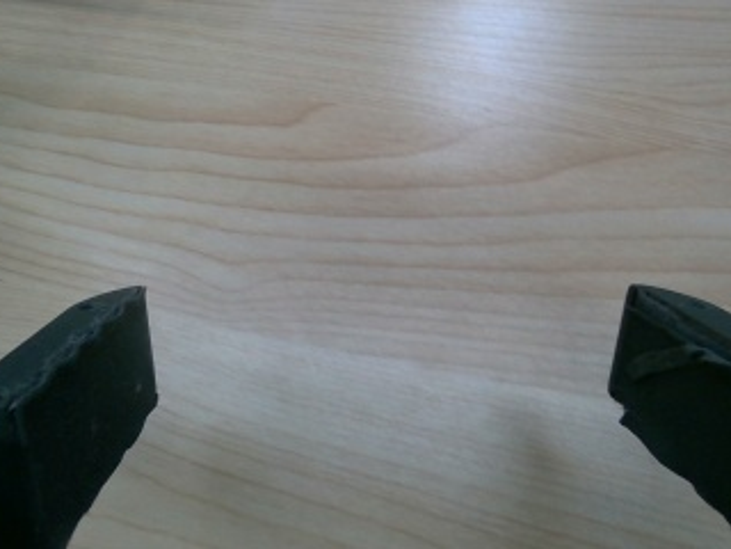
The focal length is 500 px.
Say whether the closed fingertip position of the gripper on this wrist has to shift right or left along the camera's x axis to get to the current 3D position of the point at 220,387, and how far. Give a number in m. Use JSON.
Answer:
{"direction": "left", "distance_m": 0.039}

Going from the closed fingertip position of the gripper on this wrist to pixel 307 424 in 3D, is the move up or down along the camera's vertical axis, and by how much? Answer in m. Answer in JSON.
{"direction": "down", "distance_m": 0.029}

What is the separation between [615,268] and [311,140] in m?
0.097

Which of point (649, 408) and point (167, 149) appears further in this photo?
point (167, 149)

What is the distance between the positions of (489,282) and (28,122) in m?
0.162

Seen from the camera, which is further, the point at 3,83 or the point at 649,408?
the point at 3,83

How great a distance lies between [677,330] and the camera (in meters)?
0.075

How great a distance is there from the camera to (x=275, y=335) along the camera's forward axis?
0.417 feet

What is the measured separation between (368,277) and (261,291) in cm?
2.9

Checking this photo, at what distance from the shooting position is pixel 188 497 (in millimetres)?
108

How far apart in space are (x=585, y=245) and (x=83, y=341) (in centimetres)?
12.7

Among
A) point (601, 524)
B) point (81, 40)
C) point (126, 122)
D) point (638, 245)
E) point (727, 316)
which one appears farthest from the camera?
point (81, 40)

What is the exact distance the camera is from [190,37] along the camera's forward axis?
0.610ft

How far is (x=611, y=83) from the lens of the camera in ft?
0.572

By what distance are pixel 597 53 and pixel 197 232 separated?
15.3 cm

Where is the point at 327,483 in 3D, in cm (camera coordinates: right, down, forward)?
(-0.9, 4.7, 11.0)

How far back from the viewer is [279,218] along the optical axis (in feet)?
0.476

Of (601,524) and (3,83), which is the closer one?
(601,524)

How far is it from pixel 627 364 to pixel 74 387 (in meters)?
0.084

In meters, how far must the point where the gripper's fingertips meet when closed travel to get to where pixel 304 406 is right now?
0.031

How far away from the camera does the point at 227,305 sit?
13.1 cm

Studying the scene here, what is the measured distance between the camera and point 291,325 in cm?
12.9

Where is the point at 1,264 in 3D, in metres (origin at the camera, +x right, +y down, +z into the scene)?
(-0.105, -0.003, 0.137)

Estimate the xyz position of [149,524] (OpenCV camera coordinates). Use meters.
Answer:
(-0.047, 0.055, 0.105)

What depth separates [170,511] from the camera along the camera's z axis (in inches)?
4.20

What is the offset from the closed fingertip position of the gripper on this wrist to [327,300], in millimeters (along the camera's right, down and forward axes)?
(-13, 1, 20)

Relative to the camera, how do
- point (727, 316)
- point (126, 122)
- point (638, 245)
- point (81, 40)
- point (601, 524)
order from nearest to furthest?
point (727, 316)
point (601, 524)
point (638, 245)
point (126, 122)
point (81, 40)
